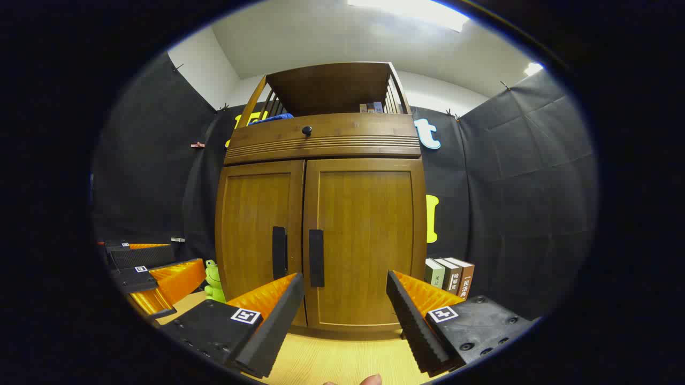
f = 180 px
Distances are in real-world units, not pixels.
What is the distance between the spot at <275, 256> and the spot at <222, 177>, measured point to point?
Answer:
31.4 centimeters
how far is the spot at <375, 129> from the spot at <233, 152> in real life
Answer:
43.0 centimeters
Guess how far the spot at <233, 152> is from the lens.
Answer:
43.8 centimeters
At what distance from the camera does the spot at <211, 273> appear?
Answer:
43.3 centimeters
